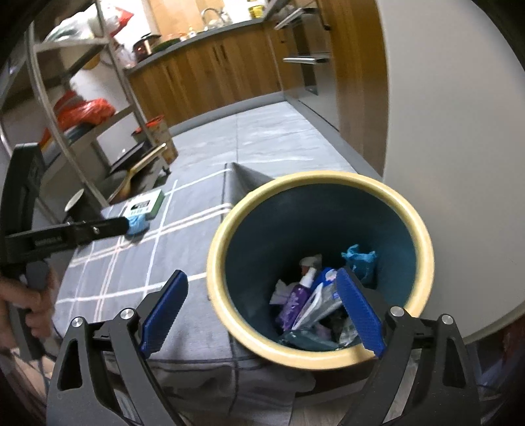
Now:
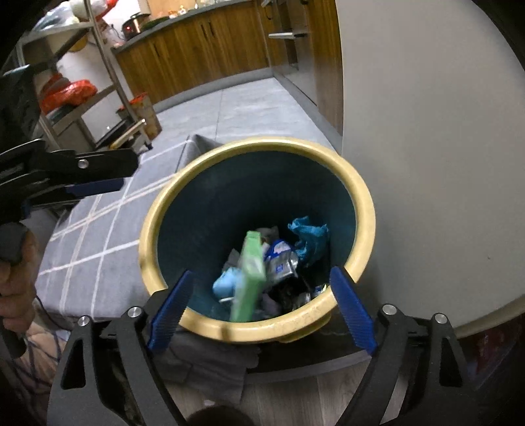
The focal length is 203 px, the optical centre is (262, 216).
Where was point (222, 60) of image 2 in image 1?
[235, 84]
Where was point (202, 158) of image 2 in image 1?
[258, 191]
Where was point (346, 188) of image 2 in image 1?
[402, 218]
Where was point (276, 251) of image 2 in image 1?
[328, 278]
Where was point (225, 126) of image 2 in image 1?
[246, 152]
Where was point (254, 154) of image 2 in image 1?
[309, 187]
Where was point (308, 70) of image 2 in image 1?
[329, 95]
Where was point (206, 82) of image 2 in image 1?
[220, 106]
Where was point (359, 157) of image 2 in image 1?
[402, 188]
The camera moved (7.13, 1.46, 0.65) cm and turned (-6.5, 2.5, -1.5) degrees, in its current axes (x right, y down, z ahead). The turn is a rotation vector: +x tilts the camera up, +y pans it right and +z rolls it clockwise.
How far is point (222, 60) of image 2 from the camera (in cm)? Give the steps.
Match in image 1: (235, 84)
Lens distortion: too large to triangulate
Estimated depth ~ 124.1 cm
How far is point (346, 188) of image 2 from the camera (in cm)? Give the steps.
Match in image 1: (402, 218)
Lens distortion: too large to triangulate
Estimated depth ~ 21.1 cm
